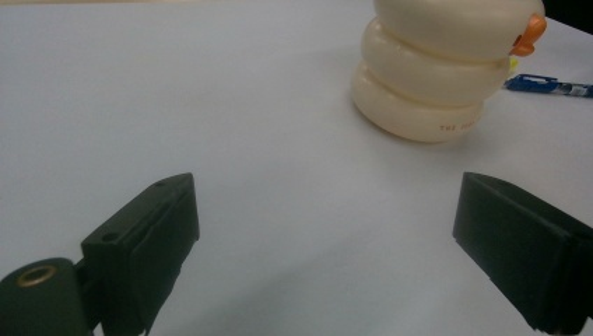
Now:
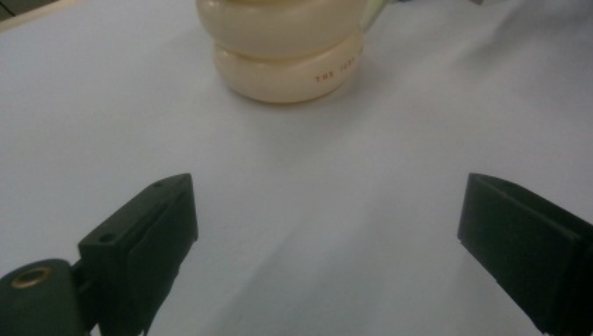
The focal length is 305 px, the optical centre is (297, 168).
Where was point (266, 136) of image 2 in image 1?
[379, 158]
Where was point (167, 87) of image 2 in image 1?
[299, 89]
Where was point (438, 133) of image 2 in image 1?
hidden
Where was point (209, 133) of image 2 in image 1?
[331, 138]
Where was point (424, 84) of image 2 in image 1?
[523, 165]
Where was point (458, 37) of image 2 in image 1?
[558, 137]
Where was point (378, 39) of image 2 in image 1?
[485, 114]
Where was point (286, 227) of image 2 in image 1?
[389, 235]
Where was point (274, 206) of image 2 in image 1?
[381, 215]
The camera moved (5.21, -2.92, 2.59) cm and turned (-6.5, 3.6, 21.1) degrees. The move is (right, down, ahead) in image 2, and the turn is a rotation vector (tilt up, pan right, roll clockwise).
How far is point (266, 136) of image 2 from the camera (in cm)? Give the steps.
Match in image 1: (379, 158)
Lens distortion: small
With the camera's turn undone = (379, 158) rotated by (6.5, -3.6, -21.1) degrees = (345, 99)
Parallax in x = 345 - 266 = 79 px
Pixels from centre = 345 - 297 = 48 px
Depth = (focal length * move right - pixels from centre * move ahead) / parallax = (305 * 5.21 - 48 * 2.59) / 79 = (1589.05 - 124.32) / 79 = 1464.73 / 79 = 18.5 cm
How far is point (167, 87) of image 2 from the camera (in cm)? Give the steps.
Match in image 1: (299, 89)
Lens distortion: small
With the camera's turn undone = (299, 89) rotated by (6.5, -3.6, -21.1) degrees = (244, 60)
Parallax in x = 244 - 167 = 77 px
Pixels from centre = 244 - 297 = -53 px
Depth = (focal length * move right - pixels from centre * move ahead) / parallax = (305 * 5.21 - (-53) * 2.59) / 77 = (1589.05 - (-137.27)) / 77 = 1726.32 / 77 = 22.4 cm
